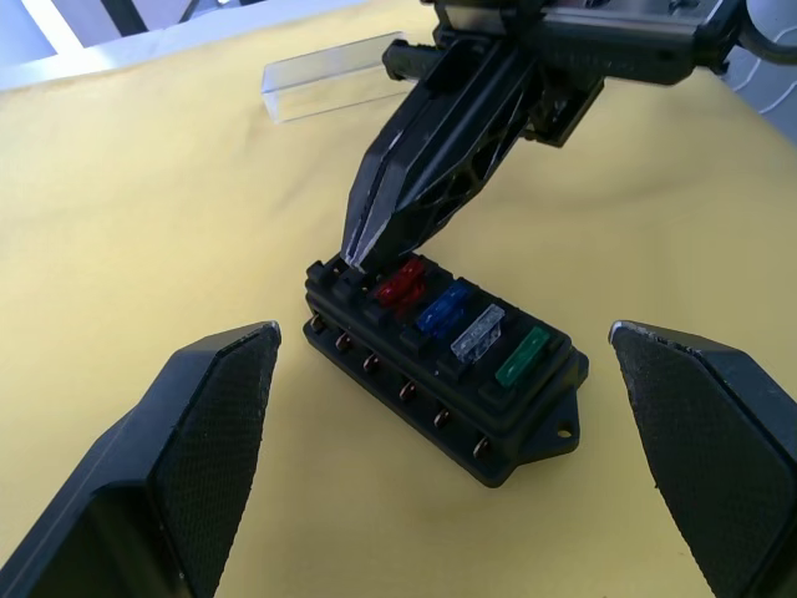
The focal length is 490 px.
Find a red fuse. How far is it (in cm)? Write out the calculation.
Pixel: (405, 285)
Edges: (382, 307), (424, 269)
Apparent size = √((424 − 382)² + (307 − 269)²) = 57 px
Physical size ≈ 1.8 cm
Depth = focal length × physical size / apparent size = 490 × 1.8 / 57 = 15.5 cm
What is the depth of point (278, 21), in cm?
46.5
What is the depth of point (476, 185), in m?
0.14
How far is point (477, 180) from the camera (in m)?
0.14
